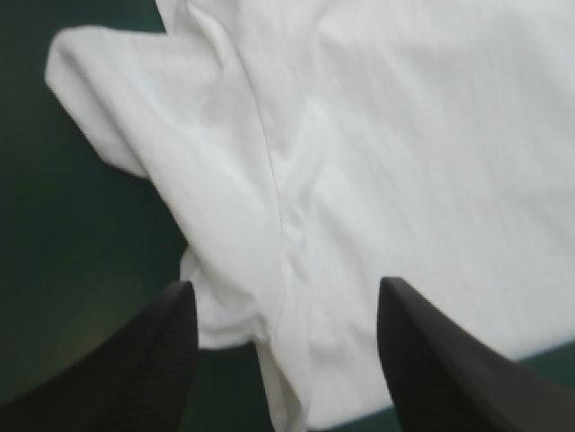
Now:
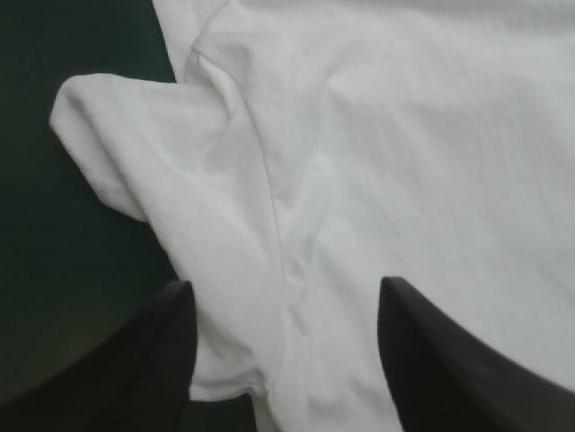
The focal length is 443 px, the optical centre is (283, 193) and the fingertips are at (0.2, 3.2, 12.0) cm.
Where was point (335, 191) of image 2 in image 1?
[330, 139]
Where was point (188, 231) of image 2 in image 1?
[187, 183]
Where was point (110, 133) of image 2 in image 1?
[105, 89]
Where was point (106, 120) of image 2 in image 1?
[100, 75]
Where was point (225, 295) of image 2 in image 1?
[226, 245]
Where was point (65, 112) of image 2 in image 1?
[59, 68]
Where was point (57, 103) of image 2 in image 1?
[51, 59]
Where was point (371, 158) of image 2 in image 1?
[364, 104]
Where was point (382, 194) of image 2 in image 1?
[376, 142]
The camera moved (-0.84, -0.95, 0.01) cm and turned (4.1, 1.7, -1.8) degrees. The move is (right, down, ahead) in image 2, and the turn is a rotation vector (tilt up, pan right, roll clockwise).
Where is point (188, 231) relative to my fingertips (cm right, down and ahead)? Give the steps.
Match in image 1: (187, 183)
Lens distortion: small
With the camera's turn undone = (187, 183) rotated by (-4.1, -1.7, 1.8) degrees = (173, 212)
Parallax in y = 212 - 231 = -19 px
Pixels from centre = 212 - 193 = 19 px
Depth = (focal length × move down - pixels from centre × move ahead) / parallax = (443 × (-0.95) - 19 × 0.01) / (-19) = (-420.85 - 0.19) / (-19) = -421.04 / (-19) = 22.2 cm
Right of the camera = (x - centre x) × depth / focal length = (188 - 283) × 22.2 / 443 = -4.8 cm
Down from the camera = (y - centre y) × depth / focal length = (231 - 193) × 22.2 / 443 = 1.9 cm
From the fingertips = (right, down, depth) - fingertips = (-4.8, 1.9, 22.2) - (0.2, 3.2, 12.0) = (-5.0, -1.3, 10.2) cm
Would closing now pinch that exact spot? no
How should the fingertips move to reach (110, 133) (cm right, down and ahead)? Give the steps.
Match in image 1: (105, 89)
Lens distortion: small
With the camera's turn undone = (105, 89) rotated by (-4.1, -1.7, 1.8) degrees = (95, 115)
Parallax in y = 115 - 133 = -18 px
Pixels from centre = 115 - 193 = -78 px
Depth = (focal length × move down - pixels from centre × move ahead) / parallax = (443 × (-0.95) - (-78) × 0.01) / (-18) = (-420.85 - (-0.78)) / (-18) = -420.07 / (-18) = 23.3 cm
Right of the camera = (x - centre x) × depth / focal length = (110 - 283) × 23.3 / 443 = -9.1 cm
Down from the camera = (y - centre y) × depth / focal length = (133 - 193) × 23.3 / 443 = -3.2 cm
From the fingertips = (right, down, depth) - fingertips = (-9.1, -3.2, 23.3) - (0.2, 3.2, 12.0) = (-9.3, -6.4, 11.3) cm
Would closing now pinch that exact spot? no
